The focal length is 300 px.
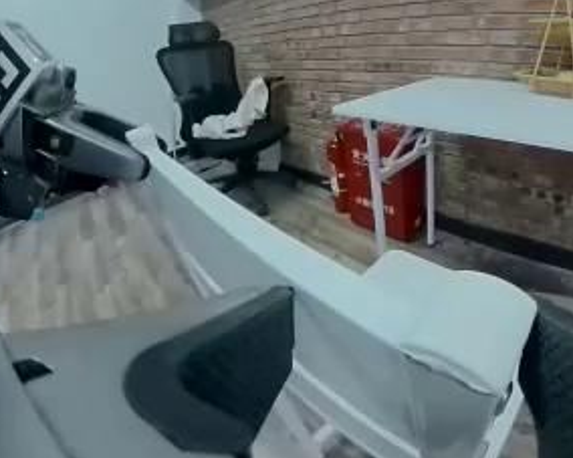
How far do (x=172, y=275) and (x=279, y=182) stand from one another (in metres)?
0.91

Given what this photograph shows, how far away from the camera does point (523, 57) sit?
686 millimetres

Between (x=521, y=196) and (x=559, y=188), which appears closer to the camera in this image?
(x=559, y=188)

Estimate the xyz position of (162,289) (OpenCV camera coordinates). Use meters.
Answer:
(-0.579, 0.289, 1.528)

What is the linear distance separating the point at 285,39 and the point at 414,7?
0.91m

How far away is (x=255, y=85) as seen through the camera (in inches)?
71.42

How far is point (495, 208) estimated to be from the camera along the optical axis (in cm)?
107.0

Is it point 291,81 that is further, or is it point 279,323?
point 291,81

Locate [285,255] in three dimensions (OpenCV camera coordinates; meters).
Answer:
(0.000, 0.010, 0.121)

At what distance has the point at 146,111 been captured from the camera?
2633mm

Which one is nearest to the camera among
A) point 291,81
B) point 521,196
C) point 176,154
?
point 521,196

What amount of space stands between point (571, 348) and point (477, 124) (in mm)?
553

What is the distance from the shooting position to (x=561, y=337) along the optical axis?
5.7 centimetres

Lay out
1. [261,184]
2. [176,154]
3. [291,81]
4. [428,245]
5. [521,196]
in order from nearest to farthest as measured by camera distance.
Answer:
[521,196] < [428,245] < [291,81] < [261,184] < [176,154]

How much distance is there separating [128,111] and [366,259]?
93.05 inches

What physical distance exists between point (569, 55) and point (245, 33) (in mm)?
2023

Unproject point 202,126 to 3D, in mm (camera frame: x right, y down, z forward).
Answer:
(-521, -585, 1839)

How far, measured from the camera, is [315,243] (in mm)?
1539

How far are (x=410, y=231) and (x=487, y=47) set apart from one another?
86.5 cm

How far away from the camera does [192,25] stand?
1.76m

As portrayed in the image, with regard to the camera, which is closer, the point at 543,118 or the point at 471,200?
the point at 543,118

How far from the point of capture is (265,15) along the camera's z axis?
5.521 ft

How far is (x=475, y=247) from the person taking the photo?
1.19 meters
